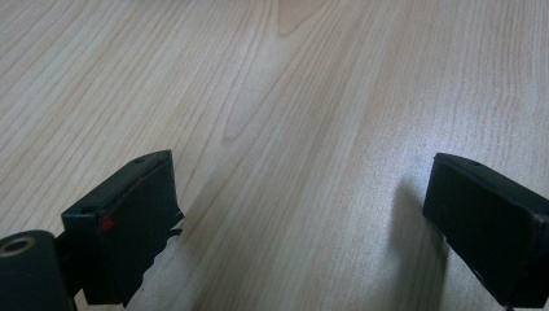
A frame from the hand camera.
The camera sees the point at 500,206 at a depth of 6.3 centimetres.
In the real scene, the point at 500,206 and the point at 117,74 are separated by 15.0 centimetres, point to point.
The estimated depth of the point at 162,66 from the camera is 13.1 centimetres.
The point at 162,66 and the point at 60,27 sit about 6.6 centimetres from each other.
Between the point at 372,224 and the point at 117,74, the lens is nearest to the point at 372,224.
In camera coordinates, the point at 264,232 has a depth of 9.8 centimetres.
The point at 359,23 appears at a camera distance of 13.3 centimetres.
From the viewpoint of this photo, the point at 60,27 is 14.5 centimetres away.
